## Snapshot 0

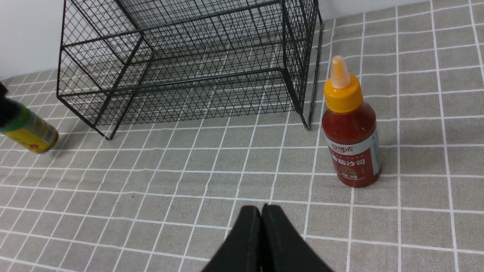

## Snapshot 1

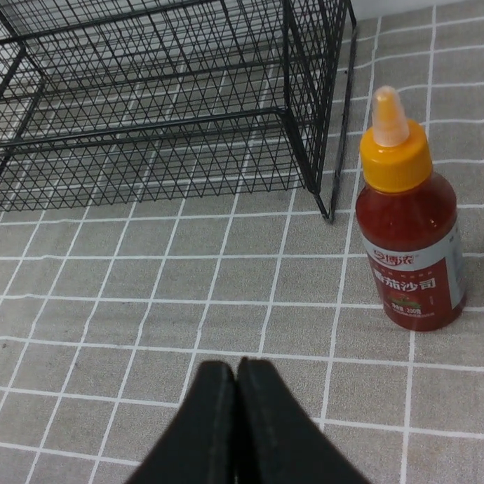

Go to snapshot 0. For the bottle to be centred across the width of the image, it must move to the left.
